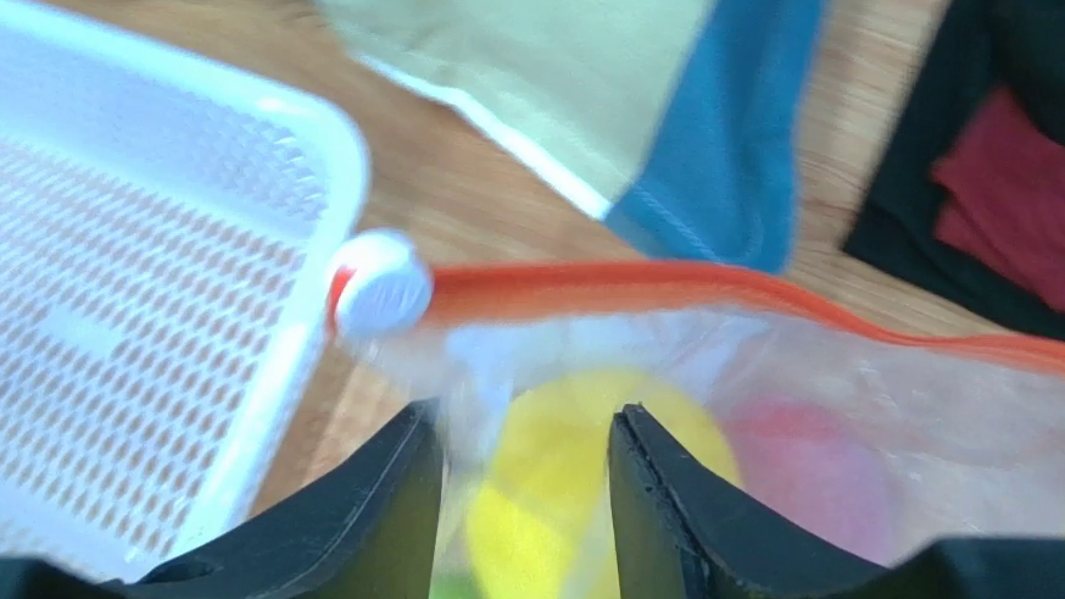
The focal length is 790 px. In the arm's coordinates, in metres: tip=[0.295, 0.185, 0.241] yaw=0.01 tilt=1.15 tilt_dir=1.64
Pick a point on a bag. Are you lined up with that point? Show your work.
Bag: at (893, 436)
Where the gripper would land, going straight down: (597, 488)
Error right in the picture ~ 0.123 m
Error up in the picture ~ 0.017 m
Picture right, in the arm's axes = (cos(yaw), sin(yaw)) = (cos(0.01), sin(0.01)) = (1.000, 0.010)
Picture up, in the arm's axes = (-sin(yaw), cos(yaw)) = (-0.010, 1.000)
Move = error right * picture right + error up * picture up = 0.123 * (1.000, 0.010) + 0.017 * (-0.010, 1.000) = (0.123, 0.018) m
Goal = tip + move = (0.295, 0.185) + (0.123, 0.018) = (0.418, 0.203) m
Distance to move = sqrt(0.123**2 + 0.018**2) = 0.124 m
Lined up (within 0.02 m)? 0.124 >= 0.02, so no
